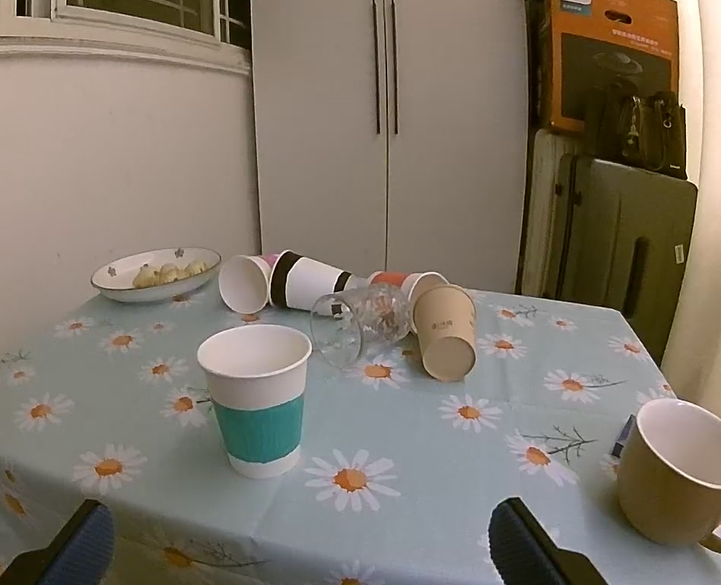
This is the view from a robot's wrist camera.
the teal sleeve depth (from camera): 0.29 m
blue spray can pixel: no blue spray can in this image
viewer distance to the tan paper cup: 0.43 m
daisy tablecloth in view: yes
